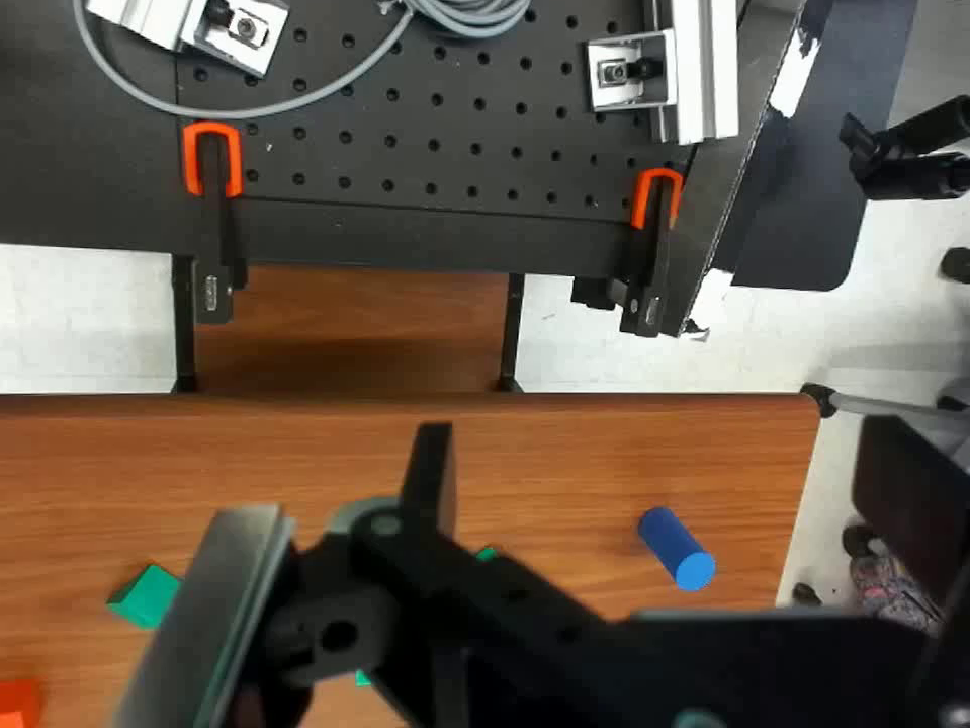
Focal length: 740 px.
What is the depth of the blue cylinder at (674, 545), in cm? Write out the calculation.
Physical span ~ 6.9 cm
Edge pixels: (647, 510), (706, 586)
Span in the image = sqrt((706 - 647)**2 + (586 - 510)**2) = 96 px
Depth = focal length * physical span / span in the image = 740 * 6.9 / 96 = 53.2 cm
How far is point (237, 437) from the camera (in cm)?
45.1
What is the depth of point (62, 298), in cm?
106.5
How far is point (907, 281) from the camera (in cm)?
144.7
